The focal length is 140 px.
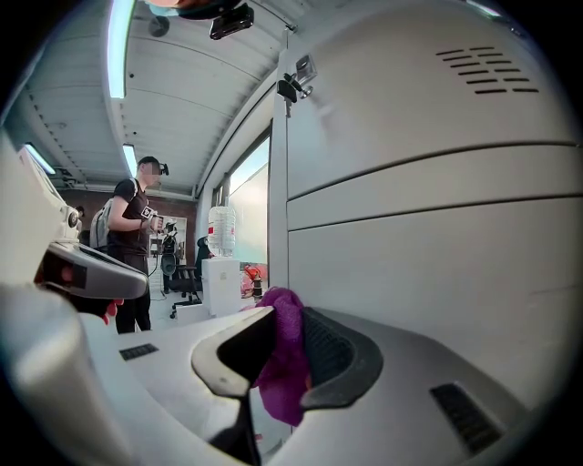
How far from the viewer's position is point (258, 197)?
1.678m

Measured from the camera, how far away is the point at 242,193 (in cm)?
207.6

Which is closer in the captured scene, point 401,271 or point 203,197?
point 401,271

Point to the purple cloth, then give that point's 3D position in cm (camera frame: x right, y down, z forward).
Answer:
(284,359), at (-0.5, 10.5, 9.4)

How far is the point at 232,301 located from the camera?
108.8 centimetres

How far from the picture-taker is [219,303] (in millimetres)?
1014

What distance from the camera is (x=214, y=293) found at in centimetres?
99.5

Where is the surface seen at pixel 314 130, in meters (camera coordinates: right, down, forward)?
(0.023, -0.102, 0.112)

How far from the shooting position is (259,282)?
1372 millimetres

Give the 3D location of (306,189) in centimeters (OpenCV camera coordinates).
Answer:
(1.4, -4.1, 11.7)

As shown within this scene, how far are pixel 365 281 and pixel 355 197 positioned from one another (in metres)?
0.055

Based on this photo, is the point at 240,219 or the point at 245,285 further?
the point at 240,219

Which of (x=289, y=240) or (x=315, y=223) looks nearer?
(x=315, y=223)

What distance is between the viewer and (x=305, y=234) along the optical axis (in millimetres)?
115

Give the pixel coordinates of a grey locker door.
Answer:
(428,227)

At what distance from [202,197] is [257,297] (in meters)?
3.108

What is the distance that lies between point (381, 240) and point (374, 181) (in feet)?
0.122

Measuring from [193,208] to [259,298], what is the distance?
3676mm

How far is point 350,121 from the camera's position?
0.282 feet
